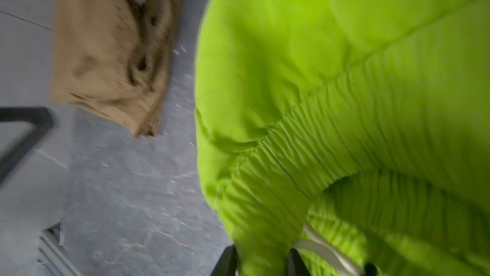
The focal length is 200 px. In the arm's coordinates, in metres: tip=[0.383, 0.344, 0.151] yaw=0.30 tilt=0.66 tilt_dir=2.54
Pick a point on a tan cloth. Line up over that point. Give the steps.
Tan cloth: at (117, 16)
Going straight down, the gripper lands at: (312, 197)
Offset right in the image ≈ -0.253 m
Offset up in the image ≈ 0.225 m
Image right, in the arm's axes = (cos(yaw), sin(yaw)) = (cos(0.30), sin(0.30)) = (0.955, 0.296)
Image up, in the arm's axes = (-sin(yaw), cos(yaw)) = (-0.296, 0.955)
Move = offset right · image right + offset up · image up = -0.253 · (0.955, 0.296) + 0.225 · (-0.296, 0.955) = (-0.308, 0.140) m
New position = tip + move = (0.383, 0.344) + (-0.308, 0.140) = (0.075, 0.484) m
Distance to move = √((-0.308)² + 0.140²) = 0.338 m
Lined up to begin with (within 0.02 m)? 0.338 ≥ 0.02, so no
